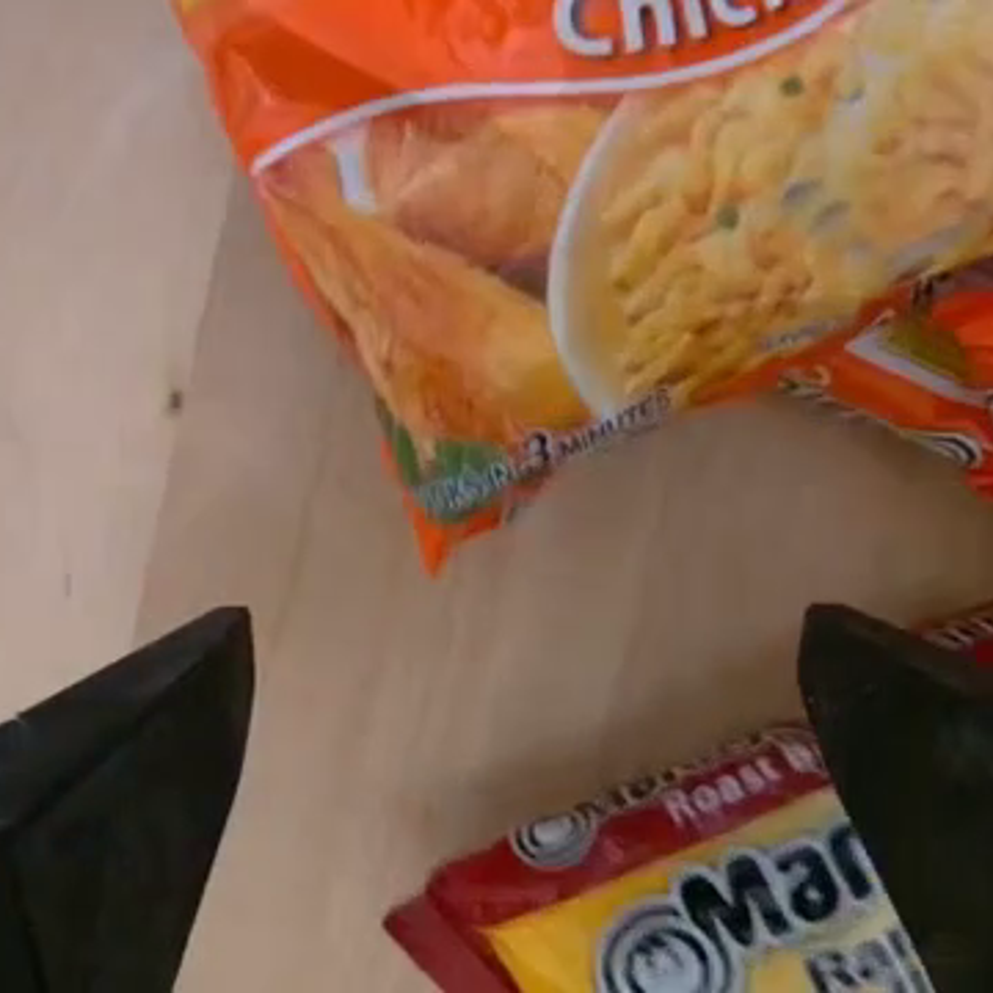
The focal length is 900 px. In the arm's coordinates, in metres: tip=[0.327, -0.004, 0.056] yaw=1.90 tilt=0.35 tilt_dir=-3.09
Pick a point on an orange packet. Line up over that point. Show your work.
Orange packet: at (671, 235)
Where the gripper would land: (476, 600)
Error right in the image ≈ 0.018 m
Error up in the image ≈ 0.053 m
Image right, in the arm's axes = (cos(yaw), sin(yaw)) = (cos(1.90), sin(1.90)) = (-0.323, 0.946)
Image up, in the arm's axes = (-sin(yaw), cos(yaw)) = (-0.946, -0.323)
Move = error right * image right + error up * image up = 0.018 * (-0.323, 0.946) + 0.053 * (-0.946, -0.323) = (-0.056, 0.000) m
Goal = tip + move = (0.327, -0.004) + (-0.056, 0.000) = (0.271, -0.004) m
Distance to move = sqrt((-0.056)^2 + 0.000^2) = 0.056 m
Lined up before moving (within 0.02 m)? 0.056 >= 0.02, so no
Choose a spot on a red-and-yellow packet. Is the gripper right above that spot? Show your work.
Red-and-yellow packet: at (751, 897)
Where the gripper would land: (476, 600)
Error right in the image ≈ 0.040 m
Error up in the image ≈ -0.044 m
Image right, in the arm's axes = (cos(yaw), sin(yaw)) = (cos(1.90), sin(1.90)) = (-0.323, 0.946)
Image up, in the arm's axes = (-sin(yaw), cos(yaw)) = (-0.946, -0.323)
Move = error right * image right + error up * image up = 0.040 * (-0.323, 0.946) + (-0.044) * (-0.946, -0.323) = (0.029, 0.052) m
Goal = tip + move = (0.327, -0.004) + (0.029, 0.052) = (0.356, 0.048) m
Distance to move = sqrt(0.029^2 + 0.052^2) = 0.060 m
Lined up (within 0.02 m)? 0.060 >= 0.02, so no
